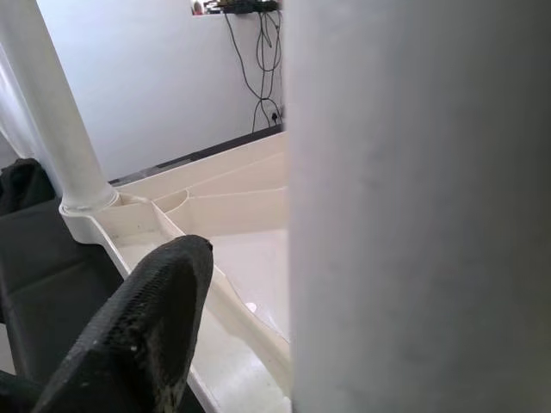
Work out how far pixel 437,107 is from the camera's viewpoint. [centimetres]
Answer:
7.4 cm.
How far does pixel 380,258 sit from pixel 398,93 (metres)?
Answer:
0.039 m.
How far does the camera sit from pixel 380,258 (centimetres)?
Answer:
6.1 cm.
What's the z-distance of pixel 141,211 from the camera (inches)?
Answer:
12.8 in.
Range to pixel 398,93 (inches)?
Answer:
3.1 in.
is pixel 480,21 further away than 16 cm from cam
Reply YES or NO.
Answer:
NO.
